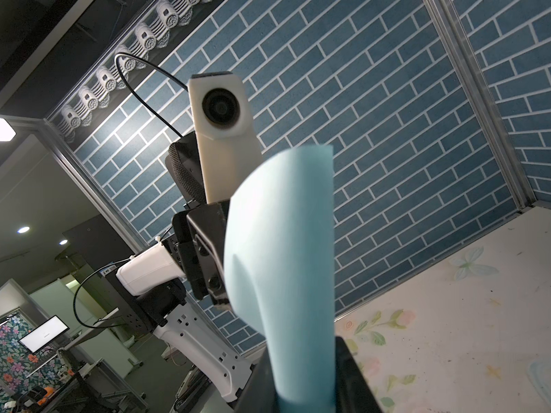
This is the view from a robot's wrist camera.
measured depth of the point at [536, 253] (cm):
41.6
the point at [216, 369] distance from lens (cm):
42.8
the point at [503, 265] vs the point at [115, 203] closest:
point at [503, 265]
